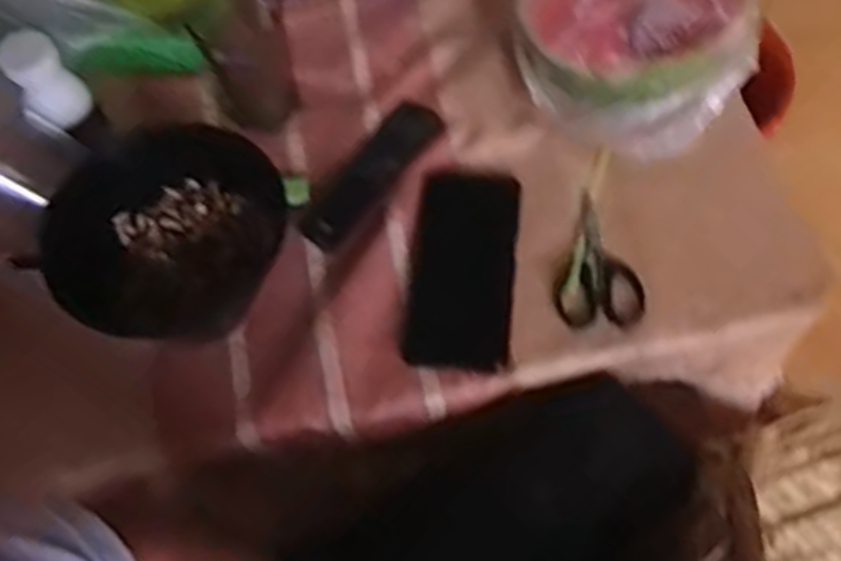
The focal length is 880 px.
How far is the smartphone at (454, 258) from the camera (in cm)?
66.8
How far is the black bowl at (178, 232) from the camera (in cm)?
65.6
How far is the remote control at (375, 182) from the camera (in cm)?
71.0
